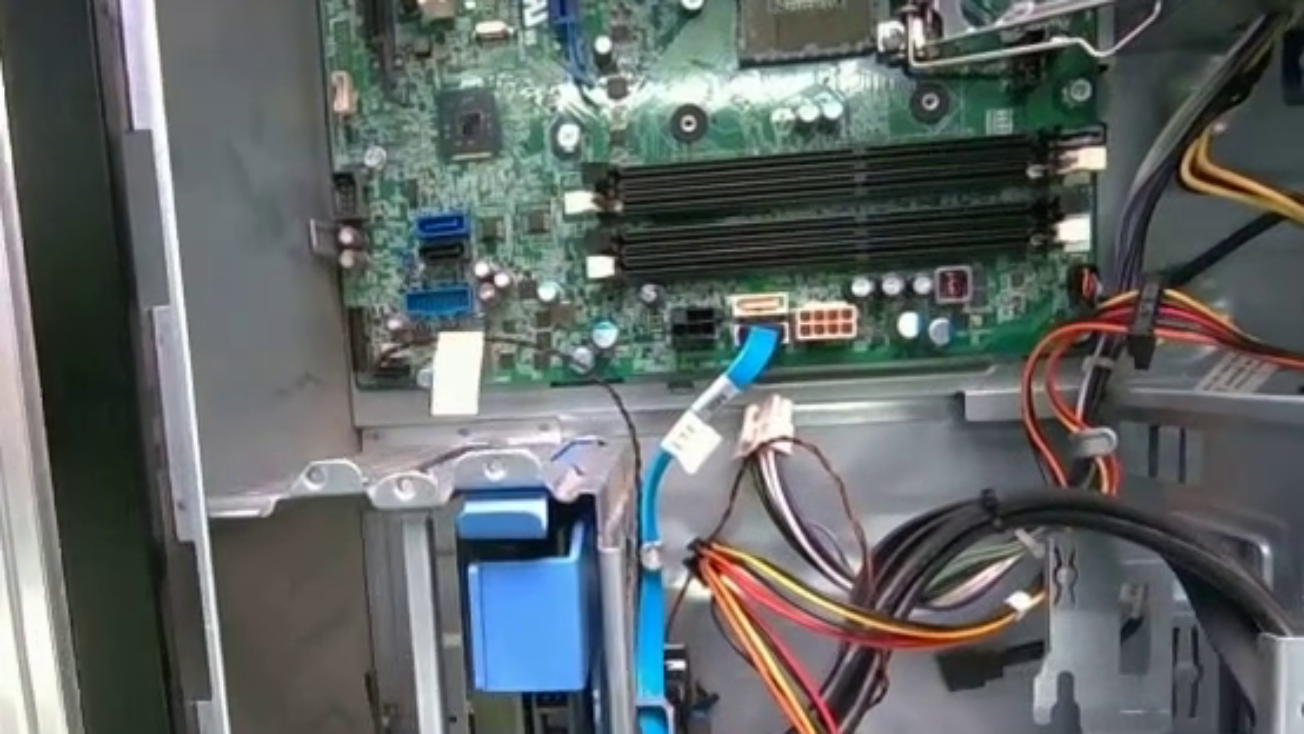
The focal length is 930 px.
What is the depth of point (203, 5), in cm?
24.0
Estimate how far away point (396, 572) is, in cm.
34.7
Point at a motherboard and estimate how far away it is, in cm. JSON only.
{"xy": [636, 128], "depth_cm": 30.2}
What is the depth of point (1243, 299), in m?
0.292
